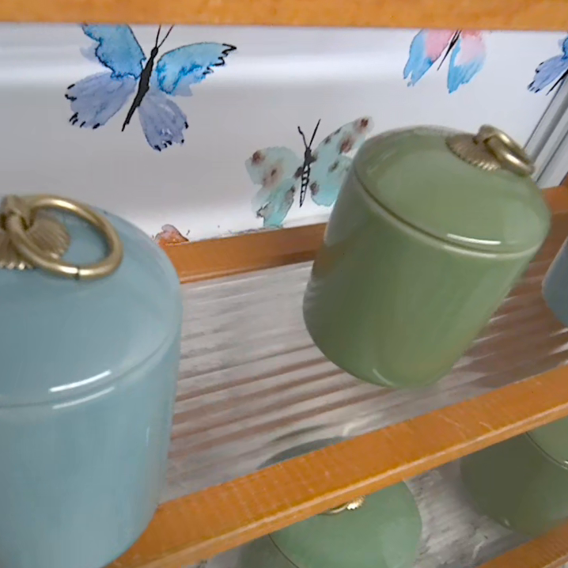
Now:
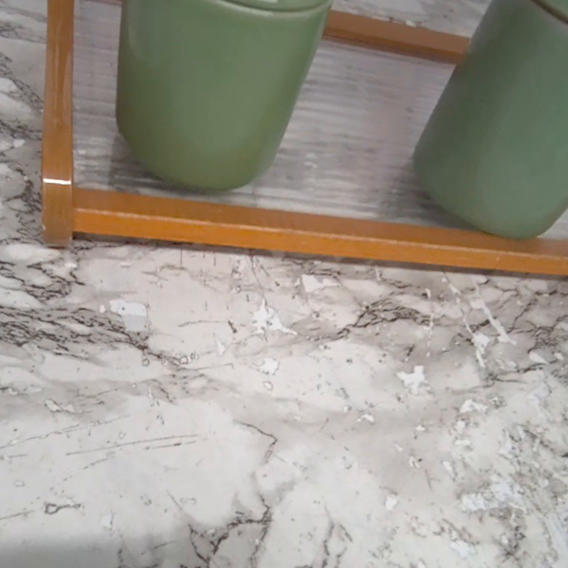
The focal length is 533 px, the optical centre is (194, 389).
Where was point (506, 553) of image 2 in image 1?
out of view
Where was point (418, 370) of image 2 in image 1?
out of view
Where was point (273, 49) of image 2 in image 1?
out of view
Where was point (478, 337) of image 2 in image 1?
out of view
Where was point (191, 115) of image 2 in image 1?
out of view
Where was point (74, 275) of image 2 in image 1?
out of view
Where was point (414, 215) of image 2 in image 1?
out of view
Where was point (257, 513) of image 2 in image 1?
out of view
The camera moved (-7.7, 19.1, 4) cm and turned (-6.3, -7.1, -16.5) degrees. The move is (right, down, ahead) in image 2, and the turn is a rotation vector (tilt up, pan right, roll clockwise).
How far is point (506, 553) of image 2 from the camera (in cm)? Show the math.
In image 1: out of view, so can't triangulate
Estimated depth ≈ 20.0 cm
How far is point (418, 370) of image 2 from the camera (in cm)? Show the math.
In image 1: out of view, so can't triangulate
Estimated depth ≈ 23.3 cm
